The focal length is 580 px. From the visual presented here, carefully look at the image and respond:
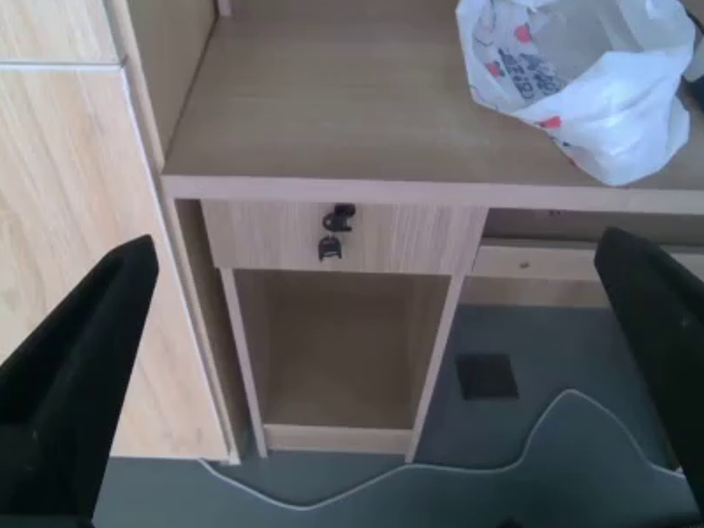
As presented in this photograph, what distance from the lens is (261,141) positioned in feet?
1.892

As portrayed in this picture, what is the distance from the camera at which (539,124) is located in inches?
21.94

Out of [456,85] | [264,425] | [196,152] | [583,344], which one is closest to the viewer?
[196,152]

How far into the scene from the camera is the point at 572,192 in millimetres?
563

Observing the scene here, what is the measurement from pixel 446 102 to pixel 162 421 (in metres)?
0.606

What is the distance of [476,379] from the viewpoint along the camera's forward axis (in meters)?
1.152

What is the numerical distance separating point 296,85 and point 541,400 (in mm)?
797

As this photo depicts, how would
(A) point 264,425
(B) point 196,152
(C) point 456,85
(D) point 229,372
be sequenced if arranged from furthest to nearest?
(A) point 264,425
(D) point 229,372
(C) point 456,85
(B) point 196,152

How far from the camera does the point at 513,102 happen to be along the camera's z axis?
0.605 metres

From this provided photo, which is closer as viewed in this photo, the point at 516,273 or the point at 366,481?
the point at 516,273

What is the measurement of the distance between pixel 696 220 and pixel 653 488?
62.2 centimetres

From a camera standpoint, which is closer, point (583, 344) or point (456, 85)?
point (456, 85)

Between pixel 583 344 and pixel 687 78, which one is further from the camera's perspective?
pixel 583 344

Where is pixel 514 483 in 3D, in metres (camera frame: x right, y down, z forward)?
(0.285, 0.389, 1.039)

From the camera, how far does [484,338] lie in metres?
1.213

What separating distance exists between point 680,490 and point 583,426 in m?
0.183

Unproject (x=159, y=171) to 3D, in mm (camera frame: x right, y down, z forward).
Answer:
(-184, -87, 544)

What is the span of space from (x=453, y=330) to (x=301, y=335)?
1.120 feet

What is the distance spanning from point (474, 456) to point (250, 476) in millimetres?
404

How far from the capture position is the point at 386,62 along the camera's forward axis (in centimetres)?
68.4

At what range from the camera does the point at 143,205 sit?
559 mm

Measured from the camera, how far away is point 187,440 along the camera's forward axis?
0.903 m

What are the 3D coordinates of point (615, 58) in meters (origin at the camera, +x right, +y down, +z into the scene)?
(0.227, -0.177, 0.523)
